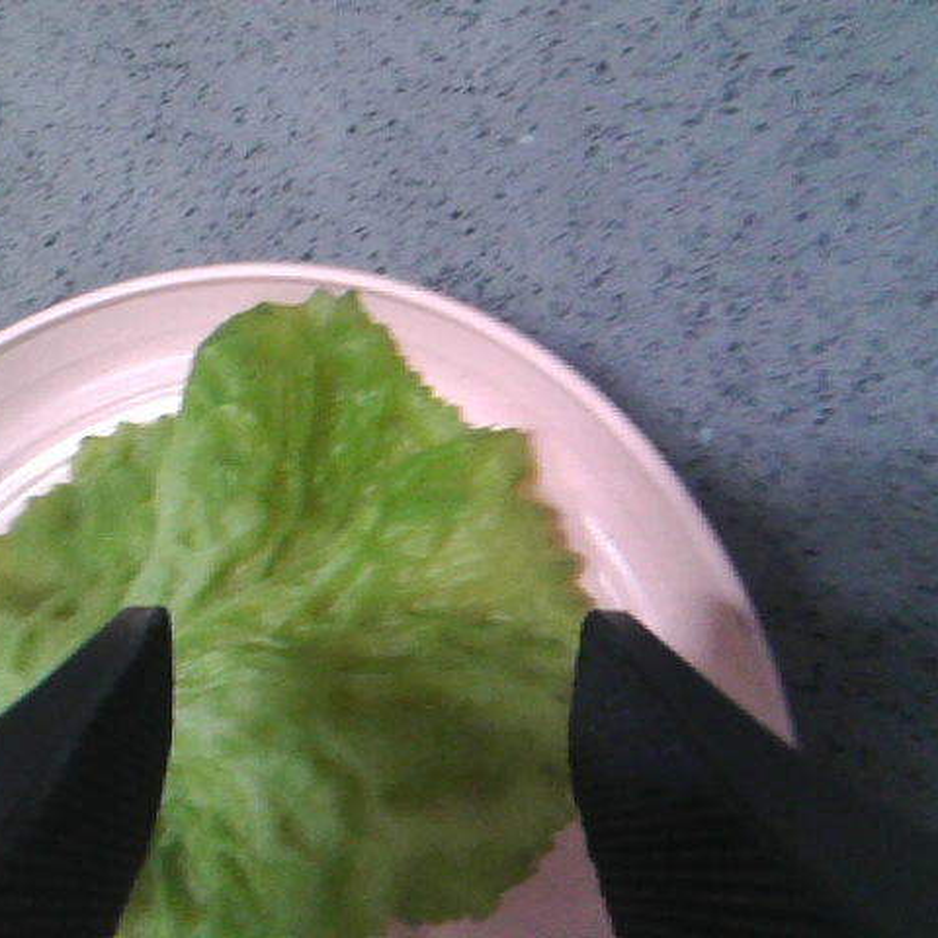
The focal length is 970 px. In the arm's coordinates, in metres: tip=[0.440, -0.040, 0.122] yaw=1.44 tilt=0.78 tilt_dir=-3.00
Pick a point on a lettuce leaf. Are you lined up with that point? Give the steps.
Lettuce leaf: pixel (360, 567)
Going straight down, the gripper lands at: (434, 717)
Error right in the image ≈ -0.013 m
Error up in the image ≈ 0.027 m
Image right, in the arm's axes = (cos(yaw), sin(yaw)) = (cos(1.44), sin(1.44)) = (0.130, 0.991)
Image up, in the arm's axes = (-sin(yaw), cos(yaw)) = (-0.991, 0.130)
Move = error right × image right + error up × image up = -0.013 × (0.130, 0.991) + 0.027 × (-0.991, 0.130) = (-0.028, -0.009) m
Goal = tip + move = (0.440, -0.040) + (-0.028, -0.009) = (0.412, -0.049) m
Length of the move = √((-0.028)² + (-0.009)²) = 0.029 m
Lined up (within 0.02 m)? 0.029 ≥ 0.02, so no
